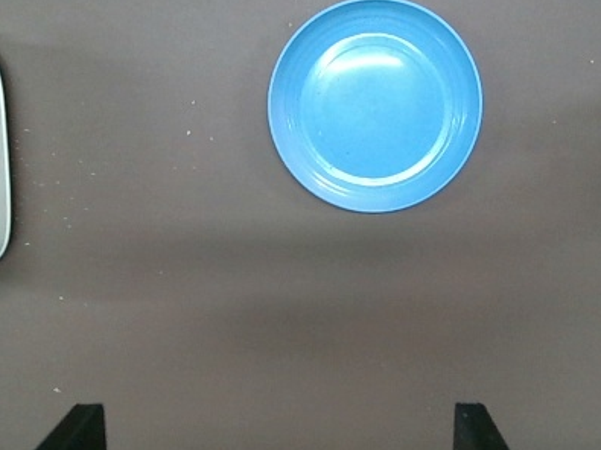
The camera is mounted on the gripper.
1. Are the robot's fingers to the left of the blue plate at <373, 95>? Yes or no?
Yes.
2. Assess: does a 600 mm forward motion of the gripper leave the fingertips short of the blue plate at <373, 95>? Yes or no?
No.
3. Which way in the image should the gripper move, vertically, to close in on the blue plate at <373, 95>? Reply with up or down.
up
